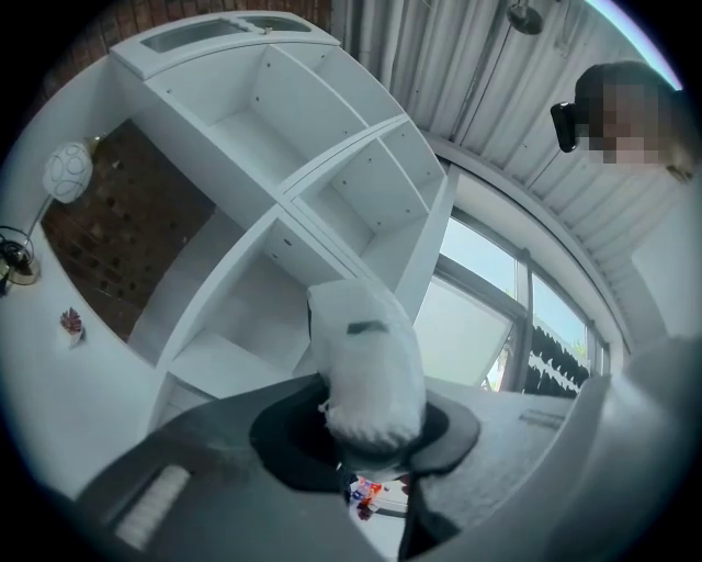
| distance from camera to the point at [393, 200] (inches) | 18 |
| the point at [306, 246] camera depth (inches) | 9 |
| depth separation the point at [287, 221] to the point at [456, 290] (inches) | 32 |
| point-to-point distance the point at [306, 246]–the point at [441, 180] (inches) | 24 |
